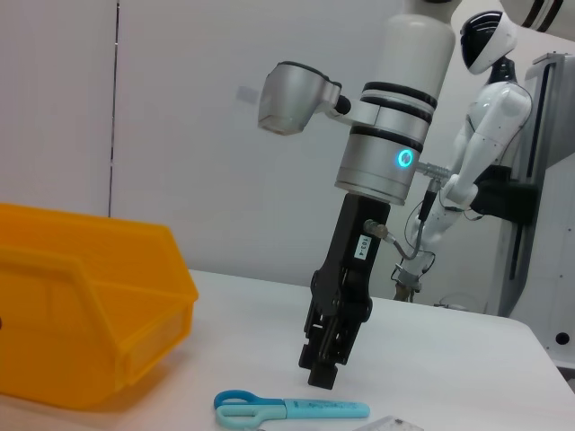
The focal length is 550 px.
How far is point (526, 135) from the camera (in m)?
1.881
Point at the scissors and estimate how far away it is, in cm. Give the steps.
Pixel: (252, 410)
Edge pixels: (216, 409), (369, 409)
Apparent size = 369 - 216 = 153 px
Real size ≈ 12.3 cm
Distance from the camera = focal length · real size / apparent size = 550 · 12.3 / 153 = 44.2 cm
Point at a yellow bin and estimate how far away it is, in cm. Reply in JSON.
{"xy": [68, 328], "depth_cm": 38.2}
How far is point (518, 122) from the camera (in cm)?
167.4
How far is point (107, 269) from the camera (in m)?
0.508
